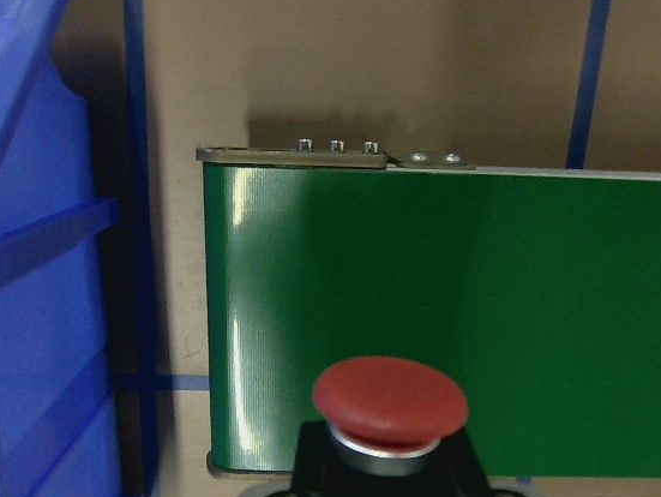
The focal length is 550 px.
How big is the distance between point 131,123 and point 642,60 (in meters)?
0.27

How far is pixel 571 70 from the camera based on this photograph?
28.6 cm

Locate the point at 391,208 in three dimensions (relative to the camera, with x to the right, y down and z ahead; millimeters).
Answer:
(25, -16, 227)

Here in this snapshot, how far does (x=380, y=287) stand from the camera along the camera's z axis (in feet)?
0.77

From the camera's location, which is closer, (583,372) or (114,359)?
(583,372)

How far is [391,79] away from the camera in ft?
0.94

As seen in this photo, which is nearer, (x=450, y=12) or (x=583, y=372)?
(x=583, y=372)

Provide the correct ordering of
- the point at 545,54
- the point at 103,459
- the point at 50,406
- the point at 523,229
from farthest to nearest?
the point at 103,459 > the point at 545,54 > the point at 50,406 > the point at 523,229

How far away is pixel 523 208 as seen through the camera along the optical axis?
0.746 feet

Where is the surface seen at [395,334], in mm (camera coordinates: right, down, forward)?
(28, 37, 240)

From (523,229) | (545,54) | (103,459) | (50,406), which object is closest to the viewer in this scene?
(523,229)

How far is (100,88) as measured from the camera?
28.9cm

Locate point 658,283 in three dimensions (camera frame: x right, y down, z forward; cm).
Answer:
(14.2, 1.5, 23.6)

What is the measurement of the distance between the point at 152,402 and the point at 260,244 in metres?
0.16

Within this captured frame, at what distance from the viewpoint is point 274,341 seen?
241mm

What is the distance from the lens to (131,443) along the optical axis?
1.116 ft

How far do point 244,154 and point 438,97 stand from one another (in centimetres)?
11.9

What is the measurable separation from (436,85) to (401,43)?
0.091 ft

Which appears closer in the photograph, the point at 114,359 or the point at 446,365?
the point at 446,365

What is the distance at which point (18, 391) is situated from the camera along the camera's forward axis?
0.761 feet

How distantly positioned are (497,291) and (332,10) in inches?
6.23

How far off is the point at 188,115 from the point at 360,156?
0.371 ft

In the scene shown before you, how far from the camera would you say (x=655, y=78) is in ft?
0.94
